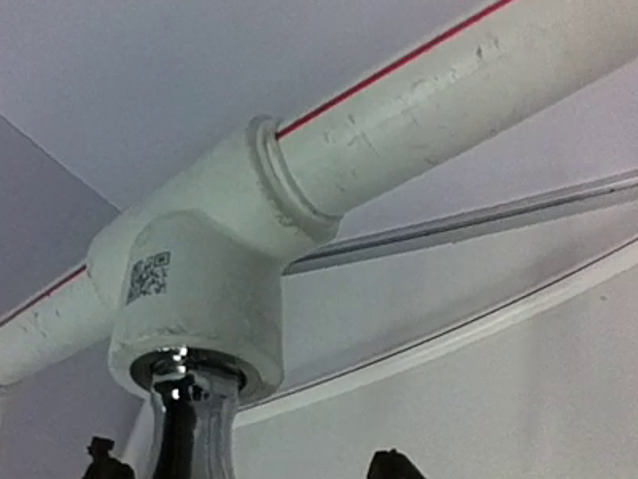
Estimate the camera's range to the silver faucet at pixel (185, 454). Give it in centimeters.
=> 10.1 centimeters
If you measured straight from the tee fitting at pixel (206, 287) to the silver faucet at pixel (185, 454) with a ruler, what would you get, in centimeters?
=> 3.5 centimeters
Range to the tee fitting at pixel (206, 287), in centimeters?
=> 11.3 centimeters
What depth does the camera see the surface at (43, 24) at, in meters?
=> 0.530 meters
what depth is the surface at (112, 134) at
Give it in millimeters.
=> 667 millimeters
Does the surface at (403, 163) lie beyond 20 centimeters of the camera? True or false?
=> false
